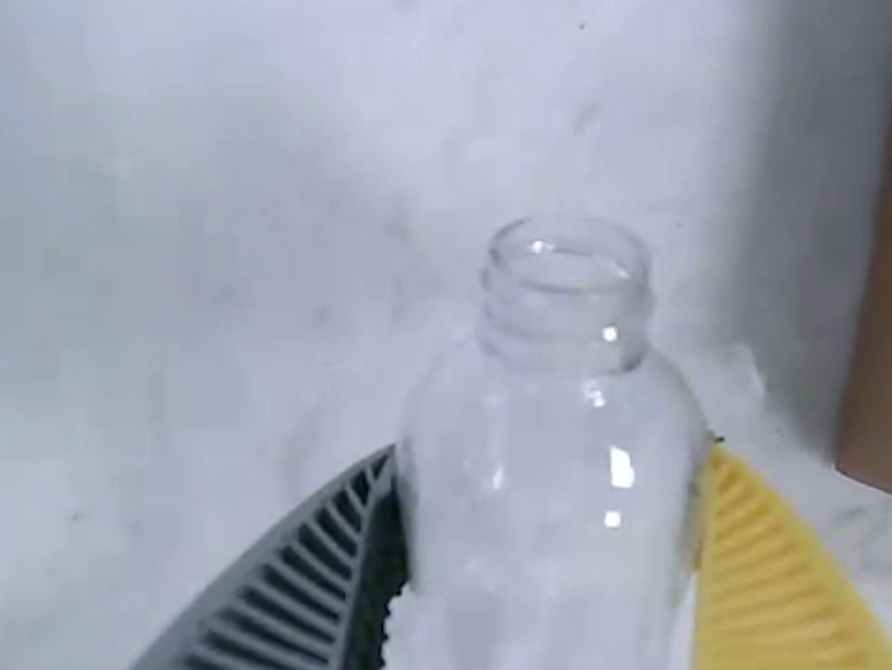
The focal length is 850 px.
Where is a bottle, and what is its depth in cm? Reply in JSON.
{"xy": [570, 564], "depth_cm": 11.4}
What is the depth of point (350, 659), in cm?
9.3
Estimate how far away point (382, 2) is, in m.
0.190
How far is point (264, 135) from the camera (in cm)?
18.7
